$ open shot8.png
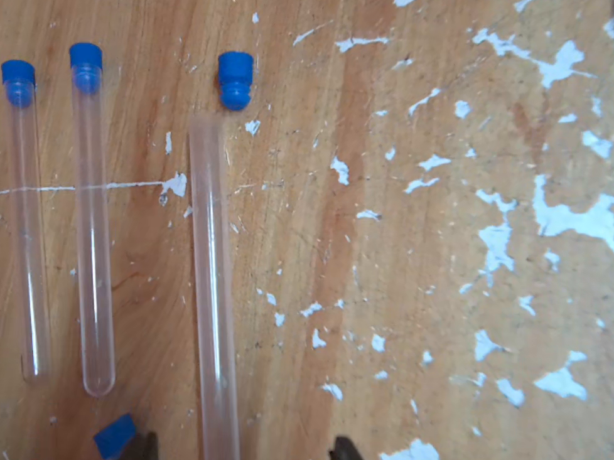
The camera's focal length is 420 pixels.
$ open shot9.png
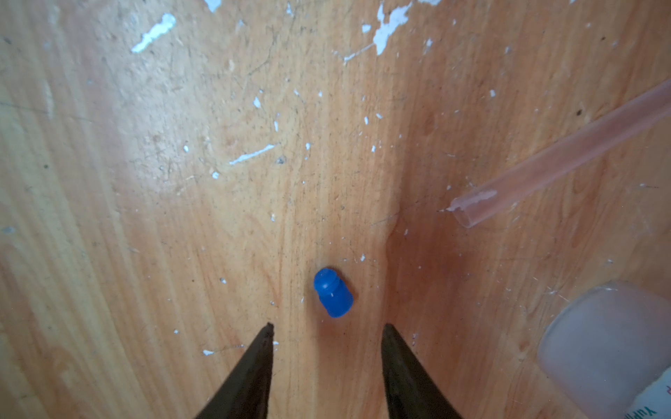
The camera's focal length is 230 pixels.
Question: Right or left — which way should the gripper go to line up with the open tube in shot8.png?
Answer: left

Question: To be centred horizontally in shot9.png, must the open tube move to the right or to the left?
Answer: left

